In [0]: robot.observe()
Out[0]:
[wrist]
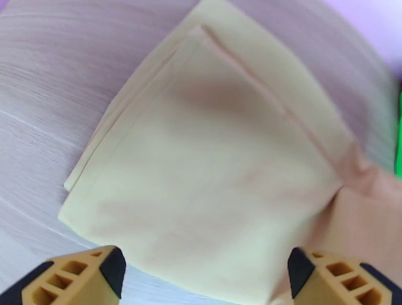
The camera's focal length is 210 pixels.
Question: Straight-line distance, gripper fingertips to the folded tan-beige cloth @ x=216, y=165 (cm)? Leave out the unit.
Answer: 10.7

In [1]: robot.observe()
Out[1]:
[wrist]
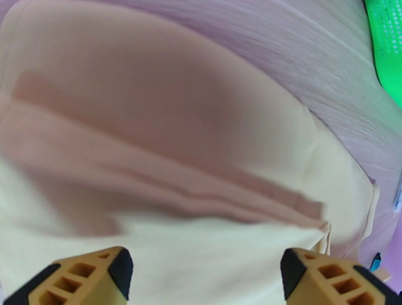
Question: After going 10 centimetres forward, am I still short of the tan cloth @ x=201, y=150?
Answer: No

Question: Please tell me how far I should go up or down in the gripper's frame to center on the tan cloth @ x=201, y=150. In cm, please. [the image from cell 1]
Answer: up by 3.2

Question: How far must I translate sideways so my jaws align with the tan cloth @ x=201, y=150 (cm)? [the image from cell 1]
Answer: left by 0.4

